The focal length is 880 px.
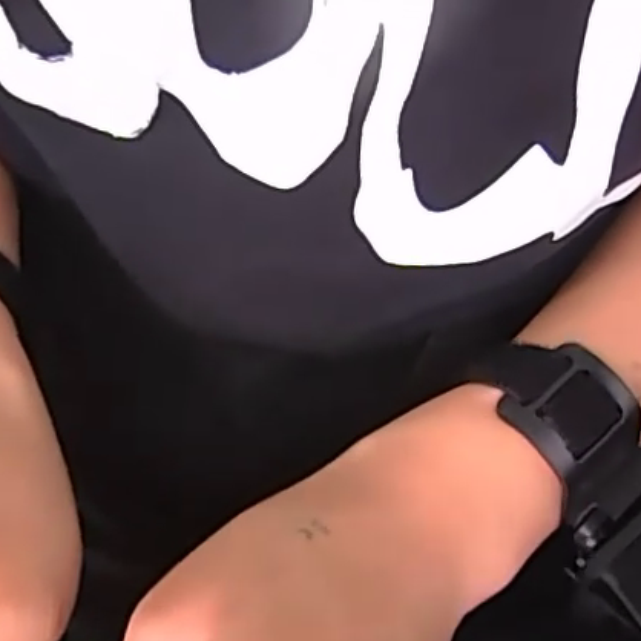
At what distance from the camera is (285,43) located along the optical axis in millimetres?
267

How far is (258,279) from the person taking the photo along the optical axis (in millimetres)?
286

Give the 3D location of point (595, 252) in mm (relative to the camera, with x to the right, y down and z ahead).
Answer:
(93, -23, 285)

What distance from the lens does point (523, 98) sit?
0.229 meters

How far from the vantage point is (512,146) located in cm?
23.5

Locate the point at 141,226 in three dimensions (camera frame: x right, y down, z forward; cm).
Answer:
(-5.7, -3.1, 30.3)

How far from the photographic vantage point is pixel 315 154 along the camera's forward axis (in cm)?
31.5

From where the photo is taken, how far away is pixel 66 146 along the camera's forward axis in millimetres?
316

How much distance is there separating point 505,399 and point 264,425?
10.4cm

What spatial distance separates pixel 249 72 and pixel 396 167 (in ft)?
0.193

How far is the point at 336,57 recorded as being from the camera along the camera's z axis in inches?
10.53

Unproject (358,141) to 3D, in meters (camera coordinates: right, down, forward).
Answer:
(0.012, -0.053, 0.265)

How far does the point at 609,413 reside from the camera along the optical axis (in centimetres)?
24.6

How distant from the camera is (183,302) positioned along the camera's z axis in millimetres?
296

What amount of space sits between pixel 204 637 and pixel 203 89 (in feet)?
0.549
